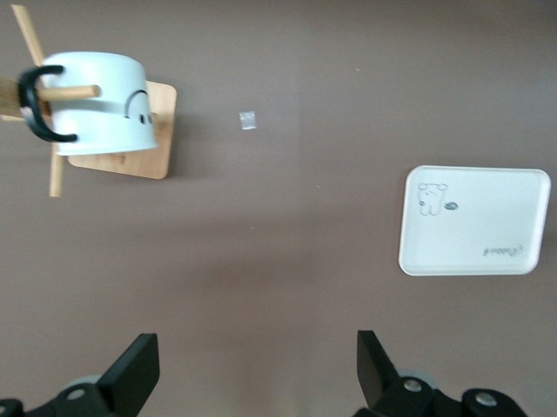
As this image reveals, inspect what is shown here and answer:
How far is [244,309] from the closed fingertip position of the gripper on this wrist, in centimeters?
51.0

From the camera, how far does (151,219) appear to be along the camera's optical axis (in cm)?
60.6

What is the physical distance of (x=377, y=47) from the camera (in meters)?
0.60

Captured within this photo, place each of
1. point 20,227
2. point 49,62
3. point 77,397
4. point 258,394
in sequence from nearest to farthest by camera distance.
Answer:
point 77,397 → point 49,62 → point 20,227 → point 258,394

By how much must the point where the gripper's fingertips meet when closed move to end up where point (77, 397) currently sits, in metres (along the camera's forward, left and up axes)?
(-0.063, 0.052, 0.006)

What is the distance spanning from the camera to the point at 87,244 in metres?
0.60

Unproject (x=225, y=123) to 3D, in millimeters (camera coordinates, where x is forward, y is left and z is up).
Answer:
(593, 98, 156)

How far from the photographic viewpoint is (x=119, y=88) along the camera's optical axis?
30.8 centimetres

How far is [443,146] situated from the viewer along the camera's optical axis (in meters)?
0.65

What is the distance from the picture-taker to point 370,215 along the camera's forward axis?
65.2cm

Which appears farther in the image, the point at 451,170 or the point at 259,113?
the point at 451,170

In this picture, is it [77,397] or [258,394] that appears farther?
[258,394]

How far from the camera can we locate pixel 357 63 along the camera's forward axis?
601mm

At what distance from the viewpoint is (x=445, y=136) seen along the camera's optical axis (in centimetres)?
64.2

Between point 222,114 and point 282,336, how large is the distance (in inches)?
17.40

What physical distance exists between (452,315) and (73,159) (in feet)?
2.60

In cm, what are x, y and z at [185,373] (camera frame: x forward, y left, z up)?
(66.3, 18.9, -32.1)

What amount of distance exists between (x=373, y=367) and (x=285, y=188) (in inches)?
20.30

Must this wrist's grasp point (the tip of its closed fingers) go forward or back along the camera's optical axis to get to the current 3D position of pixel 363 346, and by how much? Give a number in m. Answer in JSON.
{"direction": "back", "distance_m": 0.027}

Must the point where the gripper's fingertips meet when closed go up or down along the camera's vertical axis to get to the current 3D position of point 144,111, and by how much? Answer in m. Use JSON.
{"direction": "up", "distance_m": 0.163}

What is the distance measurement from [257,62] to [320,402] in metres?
0.69

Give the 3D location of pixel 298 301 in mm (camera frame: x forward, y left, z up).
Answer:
(664, -35, -175)

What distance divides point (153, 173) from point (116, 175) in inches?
2.66

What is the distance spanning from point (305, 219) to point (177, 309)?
298 millimetres

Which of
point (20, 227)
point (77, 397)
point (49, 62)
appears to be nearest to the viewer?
point (77, 397)

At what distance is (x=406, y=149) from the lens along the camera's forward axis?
63.8 cm

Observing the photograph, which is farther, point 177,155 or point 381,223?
point 381,223
